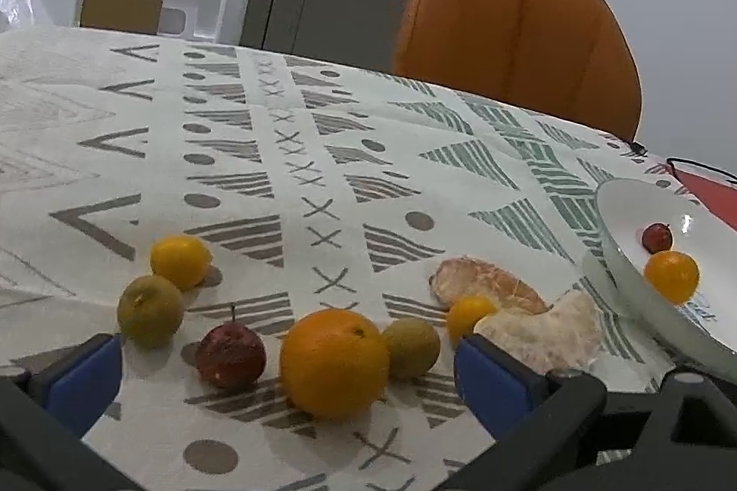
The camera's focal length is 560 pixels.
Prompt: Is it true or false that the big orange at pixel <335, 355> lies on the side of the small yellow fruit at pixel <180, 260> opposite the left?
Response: true

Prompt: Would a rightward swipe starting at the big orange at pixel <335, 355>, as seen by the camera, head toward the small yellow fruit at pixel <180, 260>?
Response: no

